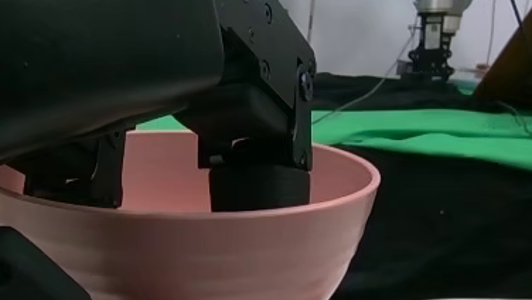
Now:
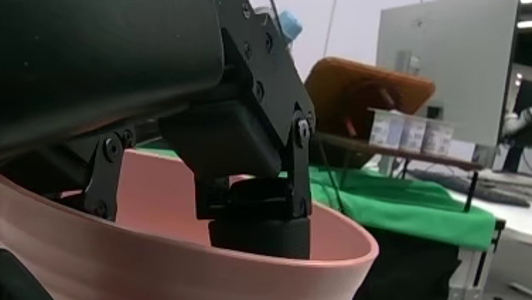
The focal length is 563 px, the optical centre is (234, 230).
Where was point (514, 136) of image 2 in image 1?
out of view
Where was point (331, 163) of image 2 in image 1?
out of view
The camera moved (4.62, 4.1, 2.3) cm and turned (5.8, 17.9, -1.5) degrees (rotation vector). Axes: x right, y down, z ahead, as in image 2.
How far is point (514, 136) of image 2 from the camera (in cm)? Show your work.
In image 1: out of view, so can't triangulate
Depth ≈ 263.6 cm
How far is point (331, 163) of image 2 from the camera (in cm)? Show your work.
In image 1: out of view, so can't triangulate
Depth ≈ 119.1 cm
